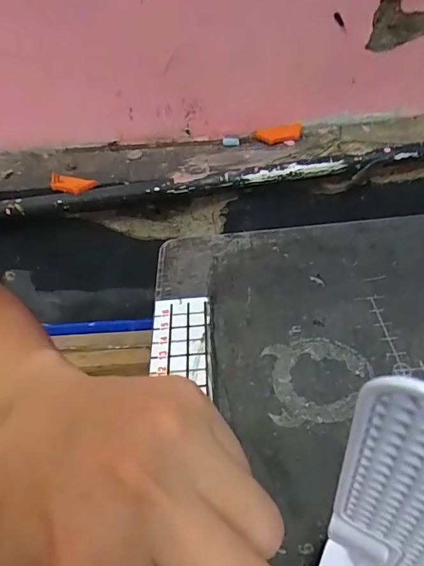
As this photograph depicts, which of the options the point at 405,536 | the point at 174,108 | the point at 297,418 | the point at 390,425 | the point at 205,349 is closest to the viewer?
the point at 390,425

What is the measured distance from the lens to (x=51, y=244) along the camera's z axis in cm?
67.2

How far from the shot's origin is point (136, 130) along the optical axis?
0.734 metres

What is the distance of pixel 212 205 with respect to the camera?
2.098 ft

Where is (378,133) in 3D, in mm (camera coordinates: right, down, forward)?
(247, -221, 650)

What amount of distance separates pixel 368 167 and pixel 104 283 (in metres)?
0.442

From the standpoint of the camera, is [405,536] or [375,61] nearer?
[405,536]

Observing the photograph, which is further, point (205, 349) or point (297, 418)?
point (205, 349)

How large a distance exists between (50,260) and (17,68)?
291mm

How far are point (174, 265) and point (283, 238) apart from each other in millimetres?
75

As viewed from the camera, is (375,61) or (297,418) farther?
(375,61)

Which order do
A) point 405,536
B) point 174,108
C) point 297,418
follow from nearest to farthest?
point 405,536
point 297,418
point 174,108

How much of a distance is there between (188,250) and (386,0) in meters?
0.484

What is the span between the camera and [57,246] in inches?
26.61

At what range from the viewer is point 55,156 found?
2.231 feet

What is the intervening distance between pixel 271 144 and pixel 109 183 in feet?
0.788

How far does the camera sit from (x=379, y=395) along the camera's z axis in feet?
0.237

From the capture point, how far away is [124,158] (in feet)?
2.161

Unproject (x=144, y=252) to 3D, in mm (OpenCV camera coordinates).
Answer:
(-108, -49, 703)

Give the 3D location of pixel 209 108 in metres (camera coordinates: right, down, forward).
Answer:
(-0.004, -0.303, 0.765)

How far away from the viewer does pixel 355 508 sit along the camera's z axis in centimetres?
10.6

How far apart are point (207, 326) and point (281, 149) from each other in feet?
1.509

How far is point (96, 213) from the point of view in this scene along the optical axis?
64.9 centimetres
